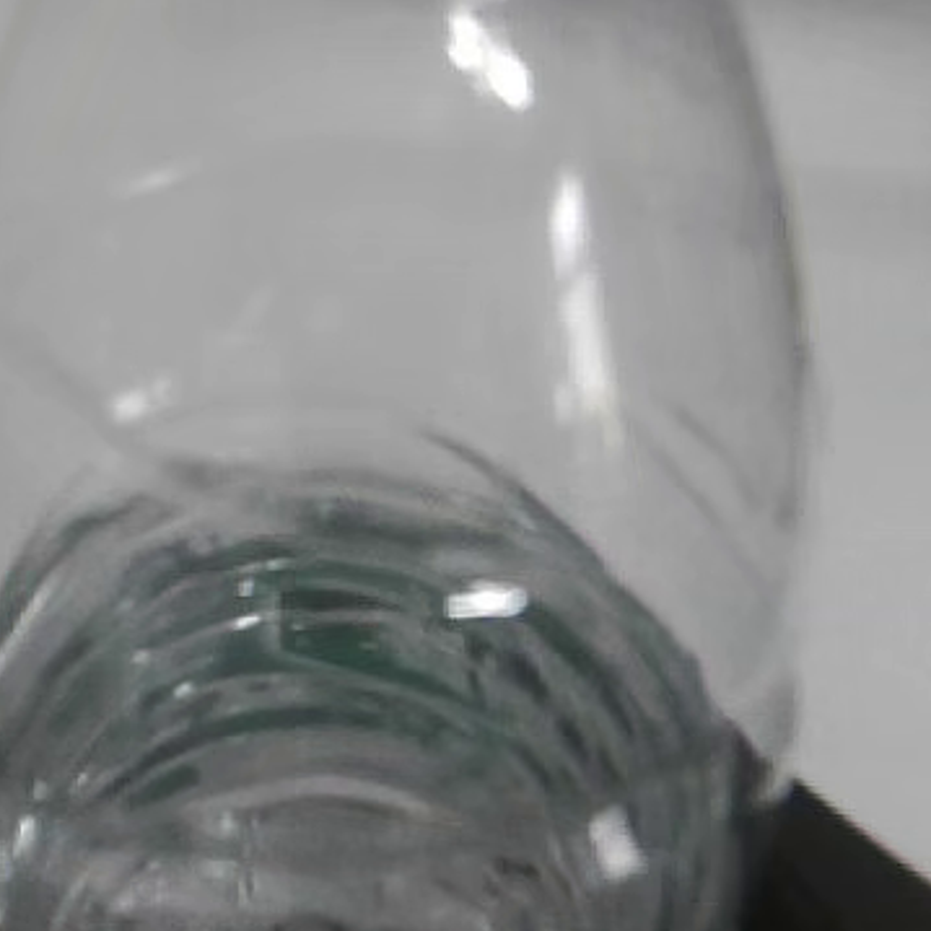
The Euclidean distance from the gripper fingertips to the bottle is 15.7 centimeters.
